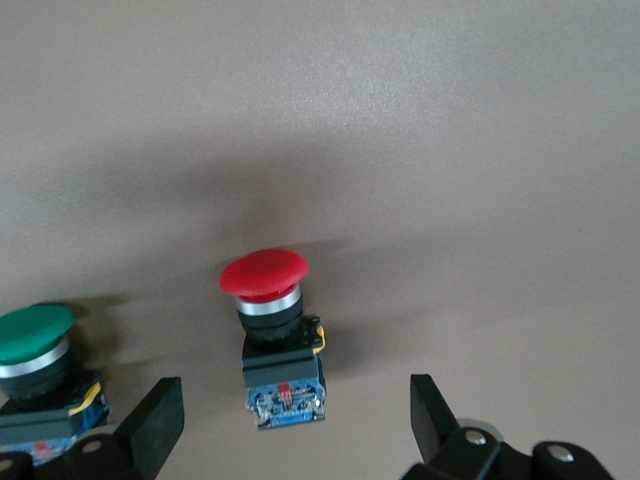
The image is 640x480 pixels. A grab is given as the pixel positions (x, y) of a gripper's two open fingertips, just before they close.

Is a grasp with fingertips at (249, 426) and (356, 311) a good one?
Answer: Yes

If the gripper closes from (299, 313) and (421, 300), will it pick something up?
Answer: No

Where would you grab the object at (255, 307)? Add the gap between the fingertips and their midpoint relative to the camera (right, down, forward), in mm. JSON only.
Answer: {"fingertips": [[223, 341], [343, 320]], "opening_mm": 60, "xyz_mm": [-19, 44, 191]}

